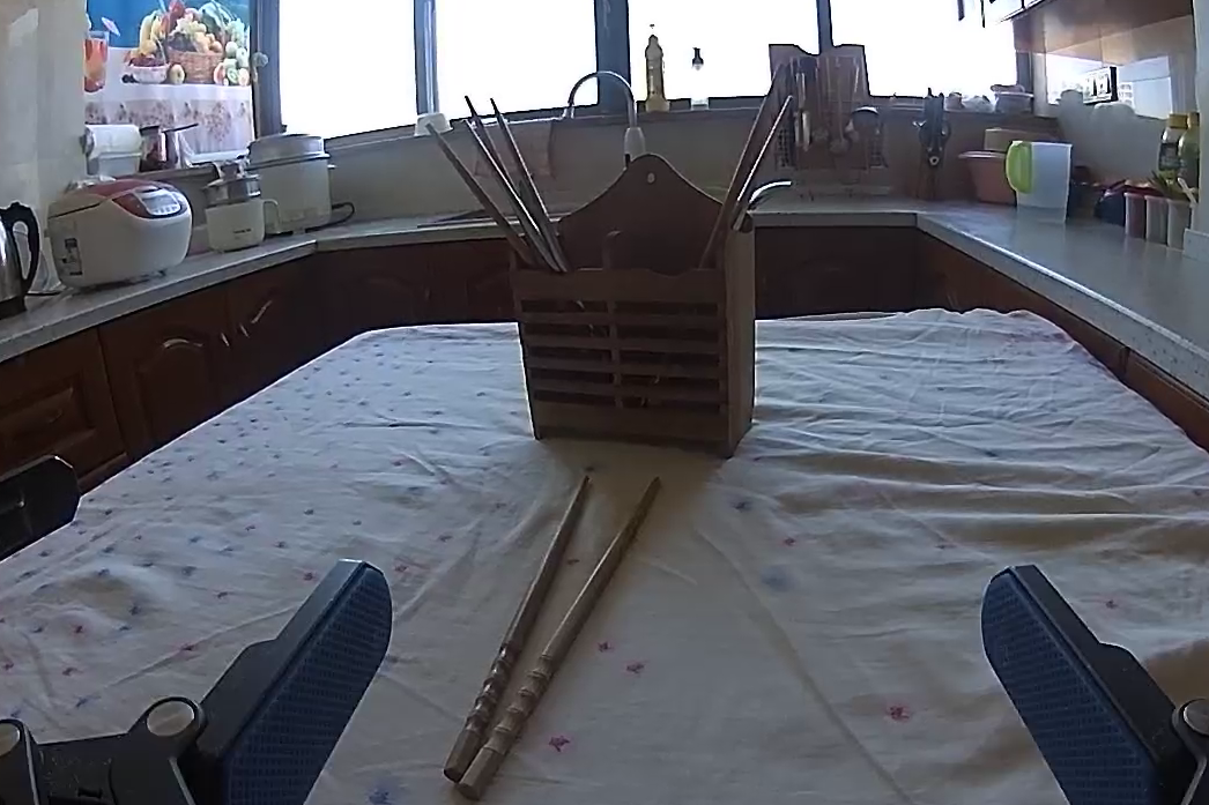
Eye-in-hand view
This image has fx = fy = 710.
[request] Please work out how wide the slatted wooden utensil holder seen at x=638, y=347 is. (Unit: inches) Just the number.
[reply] 6.2
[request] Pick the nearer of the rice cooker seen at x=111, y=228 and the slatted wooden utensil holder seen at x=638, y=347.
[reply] slatted wooden utensil holder
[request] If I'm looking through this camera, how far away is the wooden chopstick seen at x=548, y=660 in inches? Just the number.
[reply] 10.0
